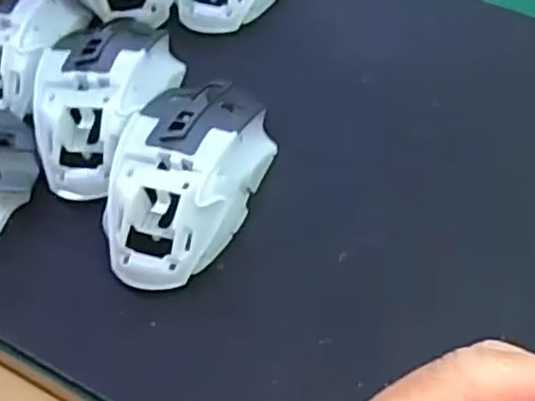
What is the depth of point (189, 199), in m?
0.319
